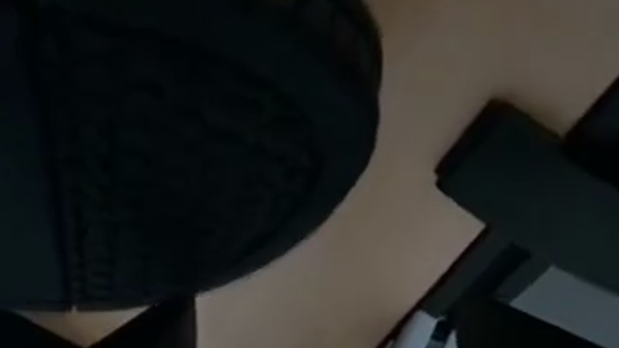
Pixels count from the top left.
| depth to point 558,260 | 15.4 cm. |
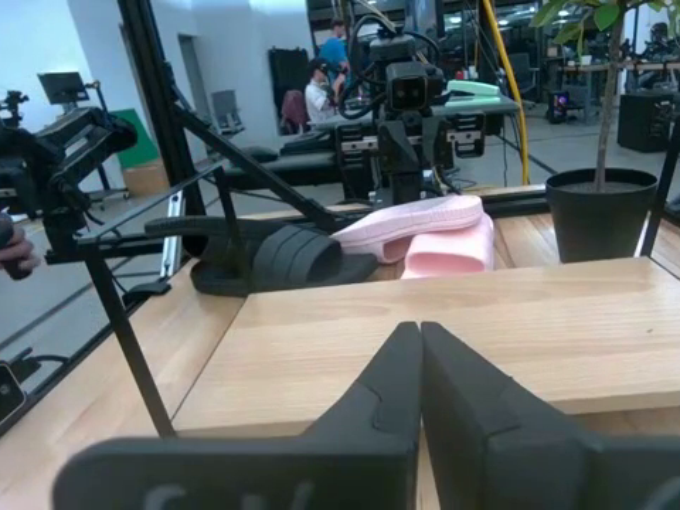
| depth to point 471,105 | 99.3 cm. |
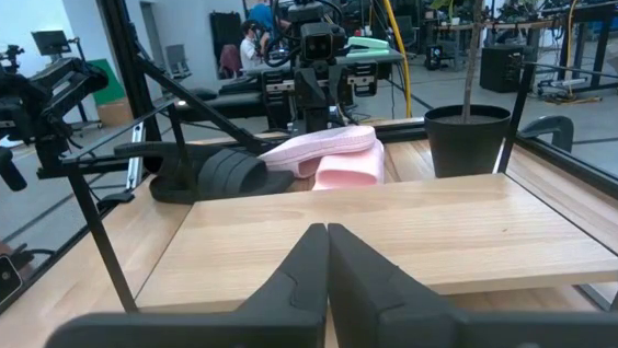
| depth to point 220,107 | 115.1 cm. |
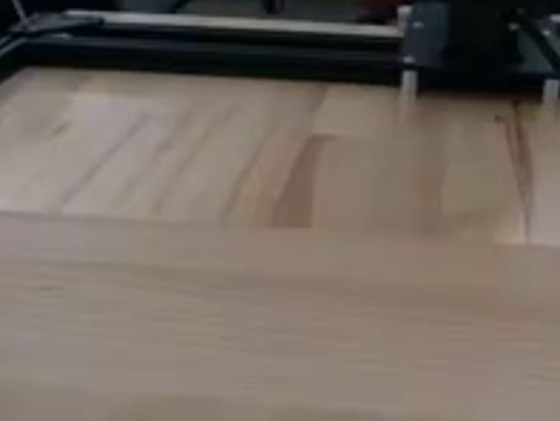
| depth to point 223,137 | 64.0 cm. |
